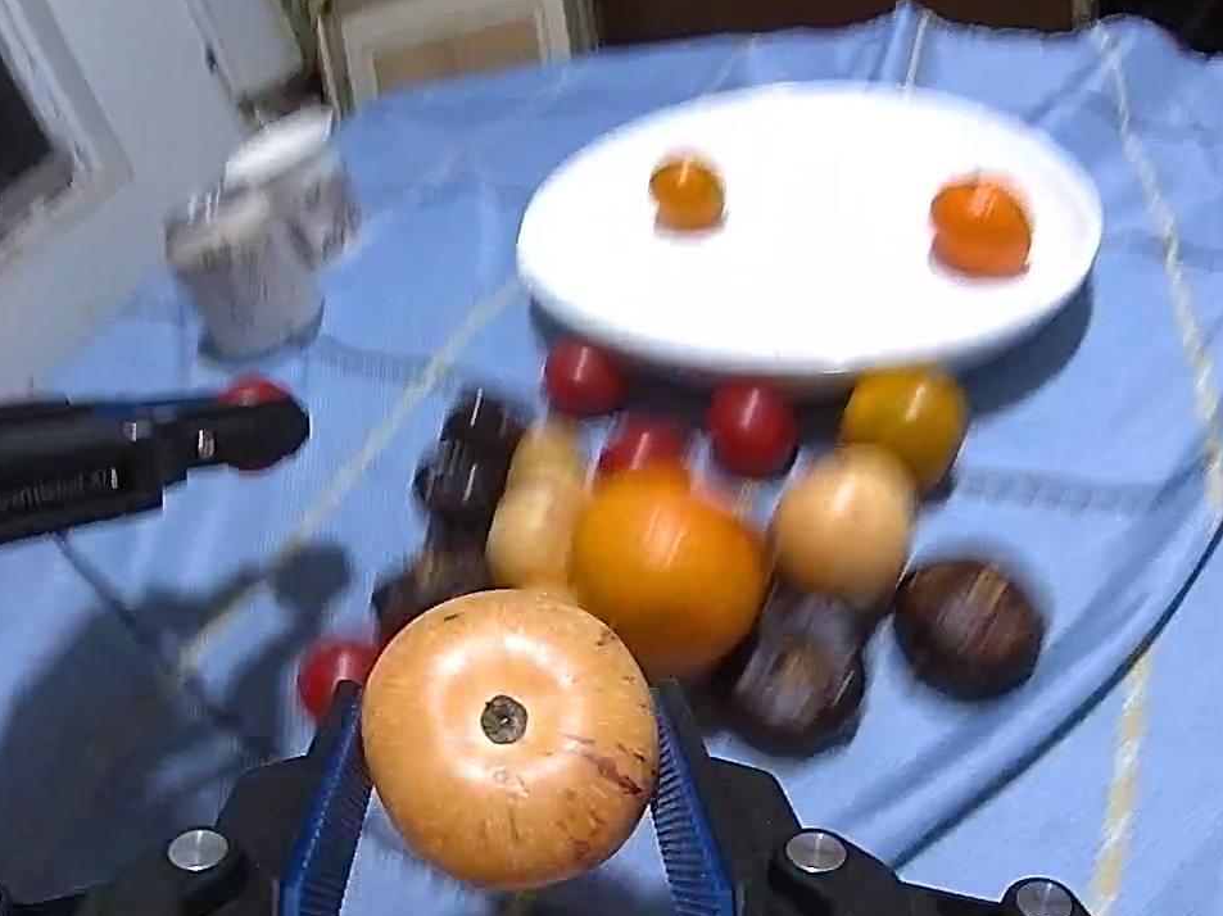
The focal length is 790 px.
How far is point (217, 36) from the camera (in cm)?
134.1
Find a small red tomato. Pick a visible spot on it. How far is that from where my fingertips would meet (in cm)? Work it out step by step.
Where the fingertips would meet: at (517, 720), depth ≈ 12.9 cm
Small red tomato: at (751, 424), depth ≈ 23.5 cm
Forward = object depth − fingertip depth = 23.5 − 12.9 = 10.6 cm
Right of the fingertips ≈ 7.3 cm
Down from the fingertips ≈ -6.1 cm
Distance = √(forward² + right² + down²) = √(10.6² + 7.3² + (-6.1)²) = 14.2 cm
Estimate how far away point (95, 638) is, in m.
0.29
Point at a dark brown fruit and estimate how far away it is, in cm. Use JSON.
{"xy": [972, 633], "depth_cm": 16.6}
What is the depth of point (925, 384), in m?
0.21
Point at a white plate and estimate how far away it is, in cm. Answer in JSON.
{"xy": [815, 279], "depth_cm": 30.2}
